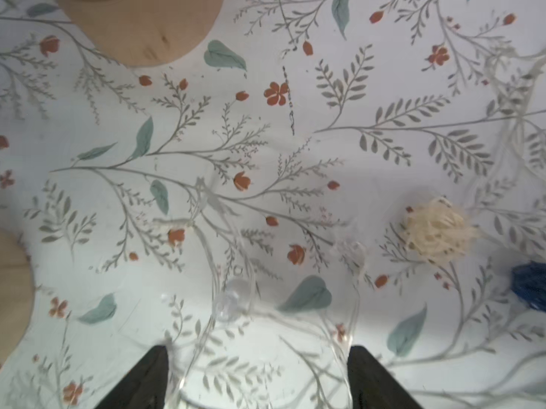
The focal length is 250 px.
Q: Does the rattan ball appear on the left or right relative to the tool tip?
A: right
Q: How much approach distance remains between the fingertips and the rattan ball? Use centimetres. Digits only.
A: 5.9
